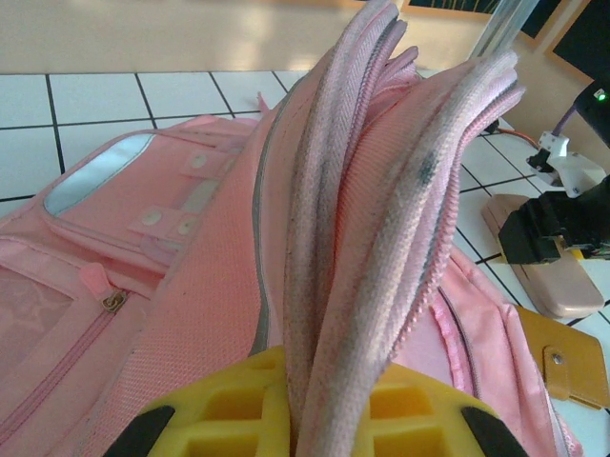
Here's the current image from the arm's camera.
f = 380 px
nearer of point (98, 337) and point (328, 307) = Point (328, 307).
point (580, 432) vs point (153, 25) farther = Point (153, 25).
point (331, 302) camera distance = 61 millimeters.
